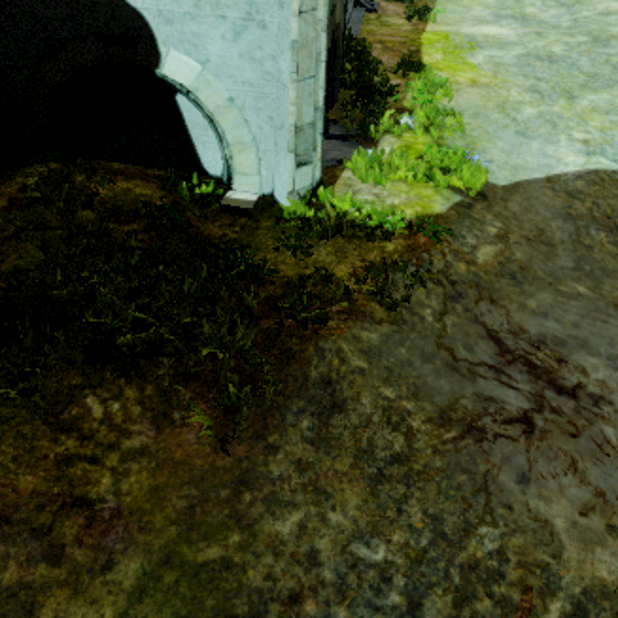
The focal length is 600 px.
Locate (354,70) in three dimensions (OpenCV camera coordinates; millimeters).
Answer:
(962, -5029, 11991)

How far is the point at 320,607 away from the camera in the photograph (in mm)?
5707

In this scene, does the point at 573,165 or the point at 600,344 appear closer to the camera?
the point at 600,344

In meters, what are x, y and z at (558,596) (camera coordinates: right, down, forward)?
(2.25, 2.49, 5.73)

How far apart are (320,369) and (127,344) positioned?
2.14 metres

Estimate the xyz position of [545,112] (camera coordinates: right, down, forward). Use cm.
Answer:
(484, -405, 1159)

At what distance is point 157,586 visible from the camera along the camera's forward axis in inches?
229

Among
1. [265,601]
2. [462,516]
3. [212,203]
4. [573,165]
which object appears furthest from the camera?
[573,165]

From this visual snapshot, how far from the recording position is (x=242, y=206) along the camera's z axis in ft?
28.5

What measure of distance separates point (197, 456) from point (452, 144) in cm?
757

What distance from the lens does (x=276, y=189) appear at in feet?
29.7

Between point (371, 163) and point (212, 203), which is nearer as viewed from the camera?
point (212, 203)

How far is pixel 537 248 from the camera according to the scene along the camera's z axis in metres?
9.07

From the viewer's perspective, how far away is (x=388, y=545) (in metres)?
6.03

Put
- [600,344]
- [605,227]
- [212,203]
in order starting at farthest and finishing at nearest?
[605,227] → [212,203] → [600,344]

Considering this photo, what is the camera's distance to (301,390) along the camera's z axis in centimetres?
699

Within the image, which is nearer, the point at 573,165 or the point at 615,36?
the point at 573,165

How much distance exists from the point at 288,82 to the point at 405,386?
13.5ft

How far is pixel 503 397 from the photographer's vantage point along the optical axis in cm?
720

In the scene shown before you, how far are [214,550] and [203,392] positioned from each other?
1587 mm

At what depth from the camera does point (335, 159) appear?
35.2 feet

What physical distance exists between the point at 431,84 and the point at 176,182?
21.1 feet

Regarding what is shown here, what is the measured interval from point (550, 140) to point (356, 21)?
738cm
